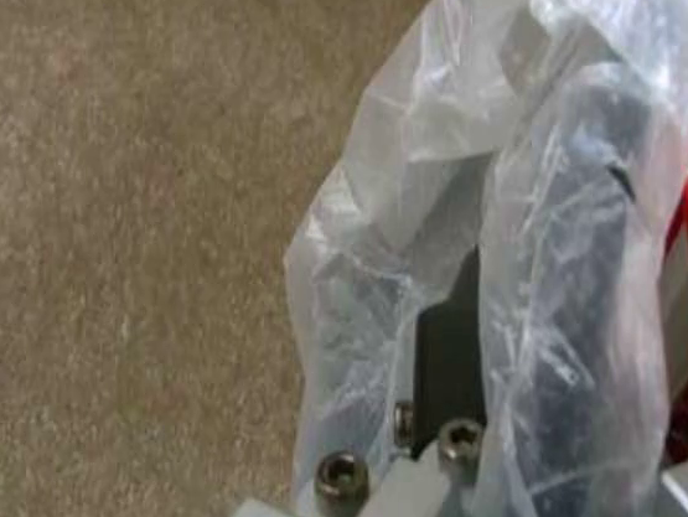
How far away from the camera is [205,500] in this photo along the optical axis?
353 millimetres

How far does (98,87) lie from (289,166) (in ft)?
0.403

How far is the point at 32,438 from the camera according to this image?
0.341 metres

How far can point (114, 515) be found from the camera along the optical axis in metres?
0.339

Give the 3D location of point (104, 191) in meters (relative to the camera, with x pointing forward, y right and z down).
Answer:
(0.394, -0.142, -0.030)

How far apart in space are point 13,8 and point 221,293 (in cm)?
18.4

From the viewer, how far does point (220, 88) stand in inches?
17.48

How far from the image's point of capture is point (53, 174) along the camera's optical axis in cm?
38.9

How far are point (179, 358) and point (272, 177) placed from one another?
115 mm

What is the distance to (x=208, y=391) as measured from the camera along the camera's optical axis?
37.3 centimetres

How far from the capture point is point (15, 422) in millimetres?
341

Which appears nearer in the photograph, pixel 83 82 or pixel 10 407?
pixel 10 407

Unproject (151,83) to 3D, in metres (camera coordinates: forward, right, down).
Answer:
(0.429, -0.124, -0.086)

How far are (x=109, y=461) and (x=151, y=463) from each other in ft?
0.069

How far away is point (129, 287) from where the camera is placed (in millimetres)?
380

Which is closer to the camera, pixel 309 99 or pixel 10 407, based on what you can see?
pixel 10 407

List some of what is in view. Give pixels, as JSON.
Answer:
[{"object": "crinkled whitish bag", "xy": [493, 169]}]
